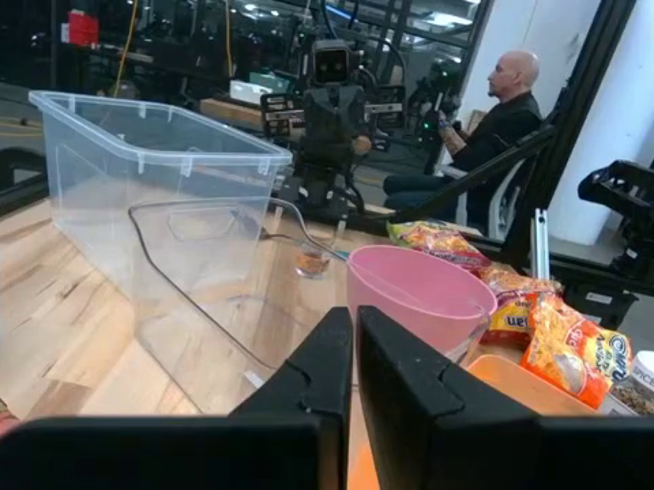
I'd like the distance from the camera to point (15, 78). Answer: 4.029 m
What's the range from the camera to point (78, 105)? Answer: 0.524 m
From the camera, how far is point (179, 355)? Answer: 0.349 m
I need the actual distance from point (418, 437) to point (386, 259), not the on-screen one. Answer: 0.436 m
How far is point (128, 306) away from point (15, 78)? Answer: 4.823 m
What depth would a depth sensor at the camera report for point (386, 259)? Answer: 0.495 m
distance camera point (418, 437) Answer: 0.062 m
